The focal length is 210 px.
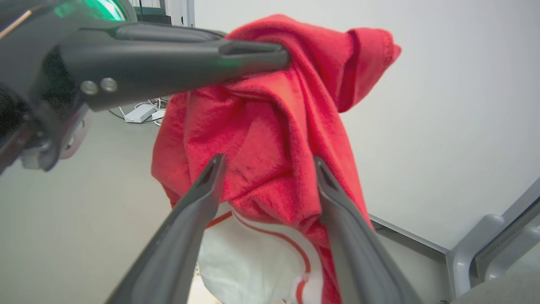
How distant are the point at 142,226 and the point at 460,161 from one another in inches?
32.59

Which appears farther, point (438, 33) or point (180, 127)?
point (438, 33)

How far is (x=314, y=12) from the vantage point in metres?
0.472

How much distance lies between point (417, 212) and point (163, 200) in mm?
759

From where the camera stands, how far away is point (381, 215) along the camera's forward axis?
0.607 m

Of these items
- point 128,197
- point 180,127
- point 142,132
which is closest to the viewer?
point 180,127

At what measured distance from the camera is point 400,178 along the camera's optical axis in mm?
531

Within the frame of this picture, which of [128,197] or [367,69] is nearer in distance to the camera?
[367,69]

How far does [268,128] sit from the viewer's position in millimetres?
103

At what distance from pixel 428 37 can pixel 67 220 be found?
3.299 feet

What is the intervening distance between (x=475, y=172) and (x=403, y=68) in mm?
282

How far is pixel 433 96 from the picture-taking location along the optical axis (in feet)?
1.389

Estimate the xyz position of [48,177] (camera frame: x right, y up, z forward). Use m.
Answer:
(-0.775, -0.094, 0.690)

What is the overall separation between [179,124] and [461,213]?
0.667 meters

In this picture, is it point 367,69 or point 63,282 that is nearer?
point 367,69

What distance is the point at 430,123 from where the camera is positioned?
446 mm

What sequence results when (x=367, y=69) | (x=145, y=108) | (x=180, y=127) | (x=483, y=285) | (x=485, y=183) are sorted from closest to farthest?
(x=367, y=69)
(x=180, y=127)
(x=483, y=285)
(x=485, y=183)
(x=145, y=108)

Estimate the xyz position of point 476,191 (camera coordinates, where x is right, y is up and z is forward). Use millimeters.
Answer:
(477, -93, 452)

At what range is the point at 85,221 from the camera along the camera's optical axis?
57.7 centimetres

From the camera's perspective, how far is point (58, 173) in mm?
712

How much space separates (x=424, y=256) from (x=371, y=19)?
68.0 cm

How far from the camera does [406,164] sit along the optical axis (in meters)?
0.510

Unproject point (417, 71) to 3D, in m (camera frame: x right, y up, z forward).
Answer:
(0.308, 0.165, 0.420)
